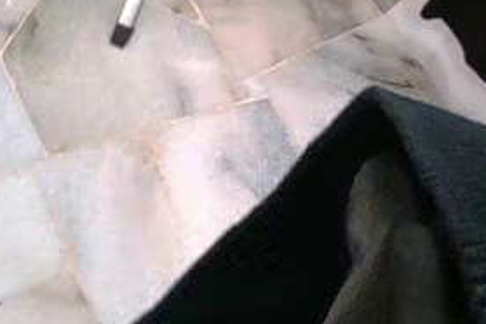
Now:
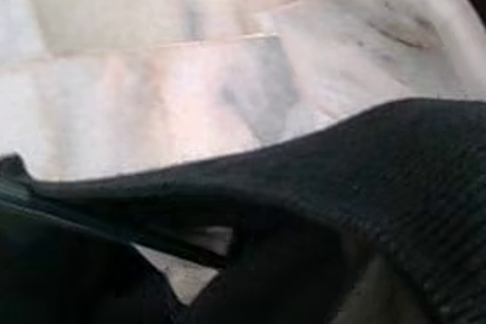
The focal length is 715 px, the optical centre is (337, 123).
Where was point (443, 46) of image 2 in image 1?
[431, 80]
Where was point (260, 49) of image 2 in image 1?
[252, 113]
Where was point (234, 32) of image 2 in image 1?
[224, 101]
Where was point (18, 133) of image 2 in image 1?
[26, 232]
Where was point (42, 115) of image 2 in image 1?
[48, 211]
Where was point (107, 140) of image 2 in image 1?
[113, 225]
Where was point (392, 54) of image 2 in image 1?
hidden
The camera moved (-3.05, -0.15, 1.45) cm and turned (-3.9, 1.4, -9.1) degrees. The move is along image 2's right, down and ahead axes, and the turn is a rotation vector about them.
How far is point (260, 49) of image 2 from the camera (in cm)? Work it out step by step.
Match in image 1: (252, 113)
Lens distortion: small
Corrected for the turn = (252, 113) rotated by (3.9, -1.4, 9.1) degrees = (240, 49)
Disparity in x = 240 - 260 = -20 px
Pixels from centre = 240 - 337 = -97 px
Depth = (focal length * move right - pixels from centre * move ahead) / disparity = (715 * (-3.05) - (-97) * 1.45) / (-20) = (-2180.75 - (-140.65)) / (-20) = -2040.1 / (-20) = 102.0 cm
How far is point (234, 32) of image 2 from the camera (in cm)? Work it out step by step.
Match in image 1: (224, 101)
Lens distortion: small
Corrected for the turn = (224, 101) rotated by (3.9, -1.4, 9.1) degrees = (214, 33)
Disparity in x = 214 - 234 = -20 px
Pixels from centre = 214 - 337 = -123 px
Depth = (focal length * move right - pixels from centre * move ahead) / disparity = (715 * (-3.05) - (-123) * 1.45) / (-20) = (-2180.75 - (-178.35)) / (-20) = -2002.4 / (-20) = 100.1 cm
